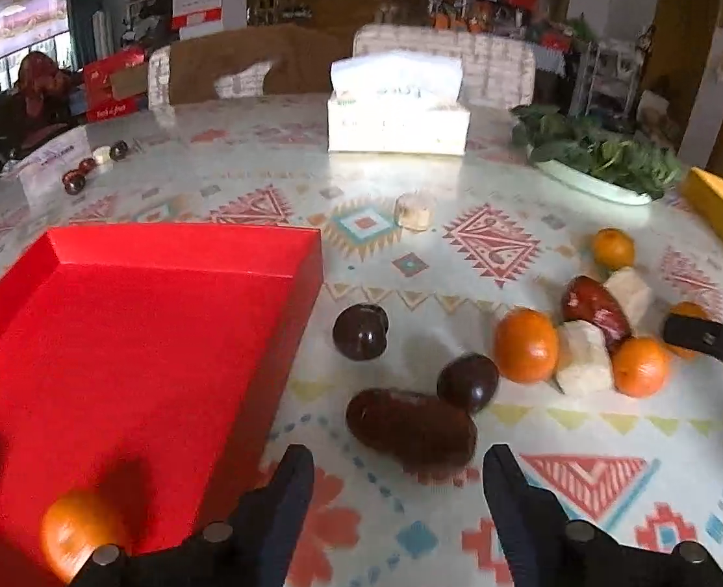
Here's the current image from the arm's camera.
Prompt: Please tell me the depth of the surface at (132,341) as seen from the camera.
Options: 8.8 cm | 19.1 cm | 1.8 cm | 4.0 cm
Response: 19.1 cm

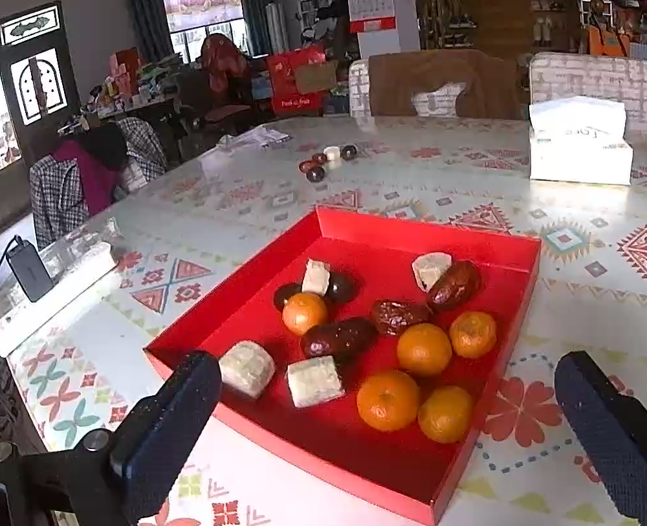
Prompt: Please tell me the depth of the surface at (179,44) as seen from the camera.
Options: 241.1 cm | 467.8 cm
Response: 467.8 cm

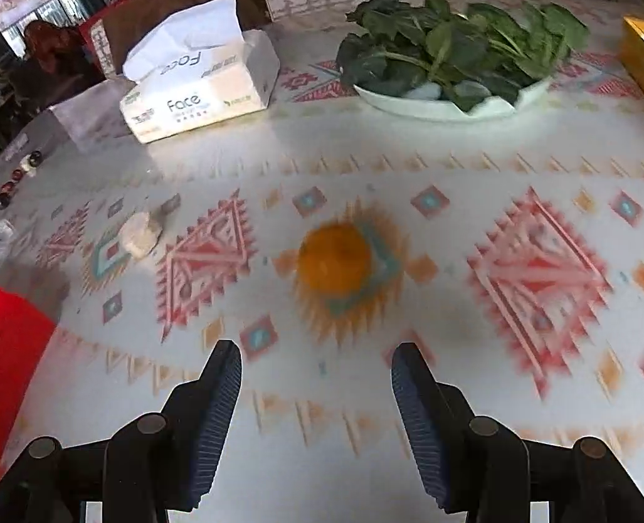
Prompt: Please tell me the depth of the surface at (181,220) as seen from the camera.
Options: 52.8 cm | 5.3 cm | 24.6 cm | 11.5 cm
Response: 24.6 cm

